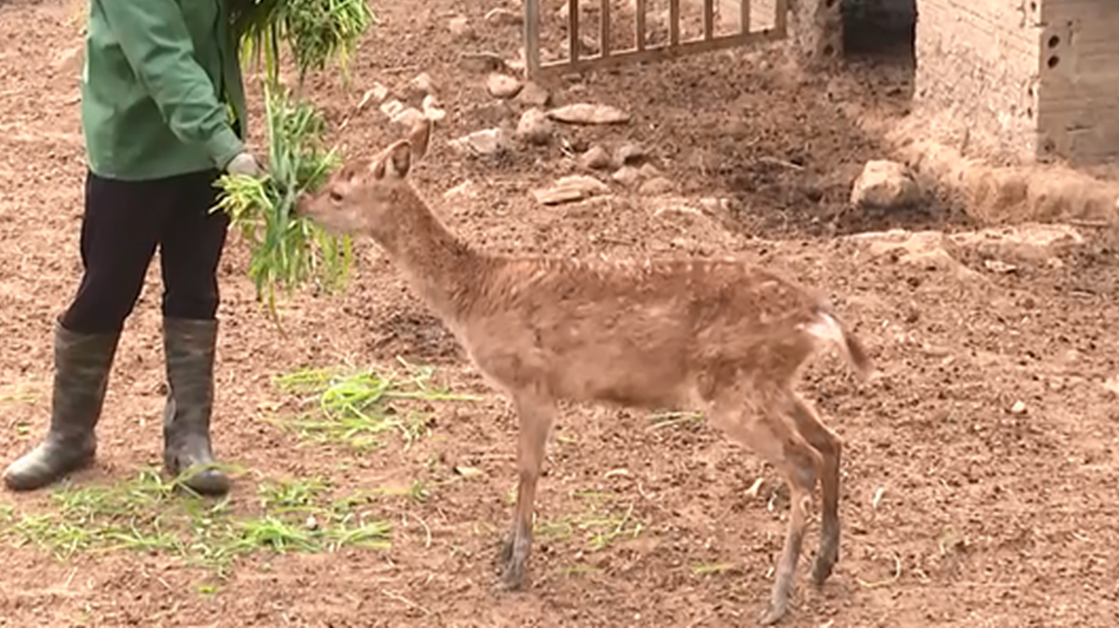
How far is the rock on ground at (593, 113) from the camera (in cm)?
1611.7
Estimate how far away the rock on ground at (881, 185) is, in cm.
1460.7
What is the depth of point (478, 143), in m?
15.460
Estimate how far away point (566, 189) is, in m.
14.461
